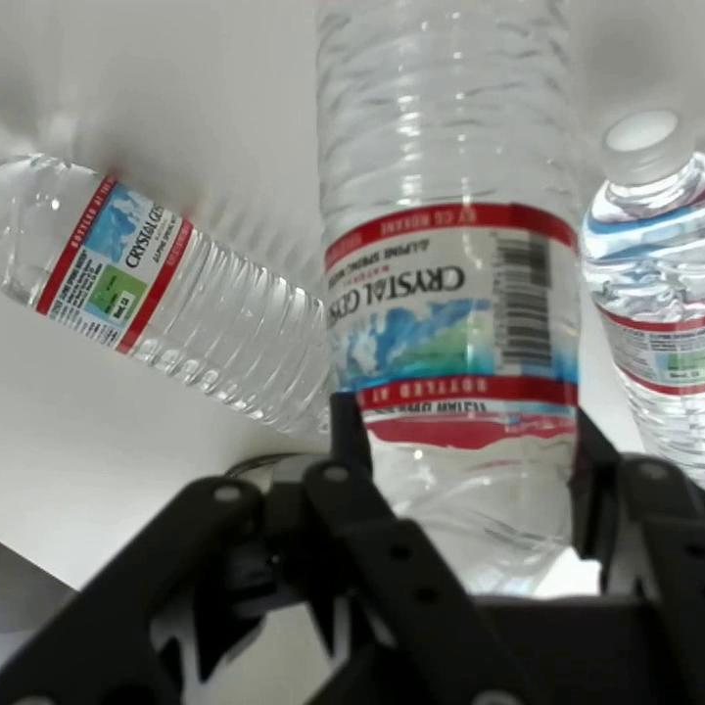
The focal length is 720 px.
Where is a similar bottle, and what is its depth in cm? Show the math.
Pixel: (91, 256)
Edges: (102, 344), (168, 211)
Apparent size = √((168 − 102)² + (344 − 211)²) = 148 px
True size ≈ 6.2 cm
Distance = focal length × true size ÷ apparent size = 720 × 6.2 ÷ 148 = 30.2 cm
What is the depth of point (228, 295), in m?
0.304
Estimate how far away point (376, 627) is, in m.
0.087
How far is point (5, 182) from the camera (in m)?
0.278
